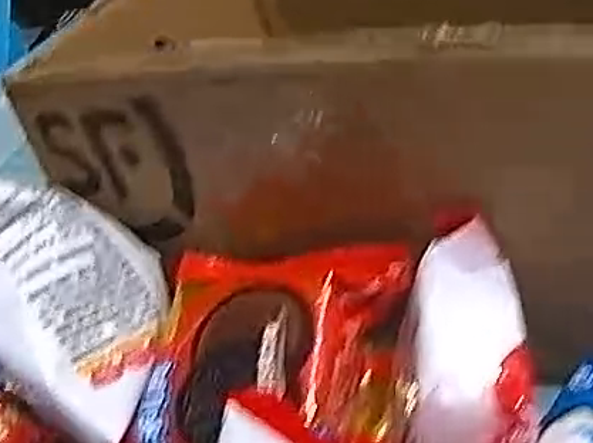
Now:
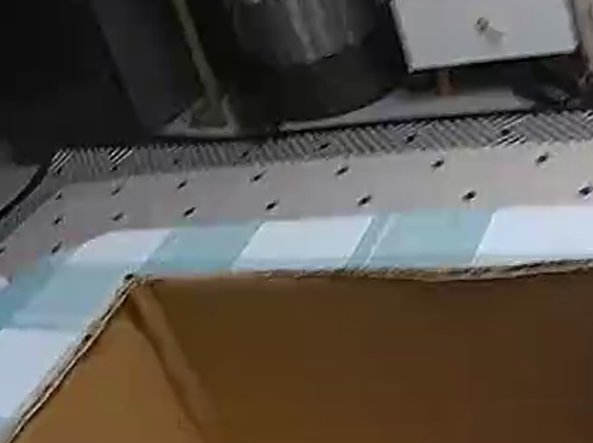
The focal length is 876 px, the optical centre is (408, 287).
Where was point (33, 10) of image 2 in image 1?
out of view
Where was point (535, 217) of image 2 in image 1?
out of view
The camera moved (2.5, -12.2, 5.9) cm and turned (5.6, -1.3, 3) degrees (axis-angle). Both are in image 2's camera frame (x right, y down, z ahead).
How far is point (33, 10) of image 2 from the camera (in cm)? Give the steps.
In image 1: out of view, so can't triangulate
Estimated depth ≈ 199.5 cm
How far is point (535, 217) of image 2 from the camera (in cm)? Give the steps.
In image 1: out of view, so can't triangulate
Estimated depth ≈ 48.4 cm
